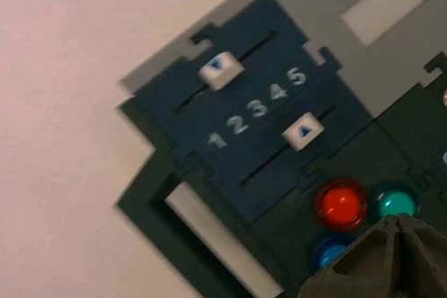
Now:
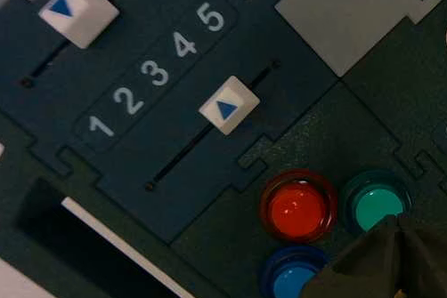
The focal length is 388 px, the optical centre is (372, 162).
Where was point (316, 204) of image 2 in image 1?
[353, 203]
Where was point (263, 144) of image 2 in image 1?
[321, 159]
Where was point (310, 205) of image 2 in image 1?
[349, 204]
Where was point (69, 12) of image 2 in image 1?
[220, 68]
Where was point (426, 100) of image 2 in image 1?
[430, 136]
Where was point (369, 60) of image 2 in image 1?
[394, 108]
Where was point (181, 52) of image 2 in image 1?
[275, 96]
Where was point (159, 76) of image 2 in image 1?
[260, 110]
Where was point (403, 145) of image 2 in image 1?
[414, 165]
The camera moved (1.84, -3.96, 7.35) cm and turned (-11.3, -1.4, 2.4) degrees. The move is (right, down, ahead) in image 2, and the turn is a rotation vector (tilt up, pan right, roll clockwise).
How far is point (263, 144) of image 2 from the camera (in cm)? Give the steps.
In image 1: (321, 159)
Lens distortion: small
With the camera's turn undone = (321, 159) rotated by (11.3, 1.4, -2.4) degrees = (328, 83)
Shift in x = 328 - 263 = 65 px
Pixels from centre = 328 - 372 = -44 px
Depth = (focal length × move right - pixels from centre × move ahead) / shift = (388 × 1.84 - (-44) × 7.35) / 65 = (713.92 - (-323.4)) / 65 = 1037.32 / 65 = 16.0 cm
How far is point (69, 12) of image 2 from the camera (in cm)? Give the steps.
In image 1: (220, 68)
Lens distortion: too large to triangulate
Depth by eye ≈ 12.5 cm
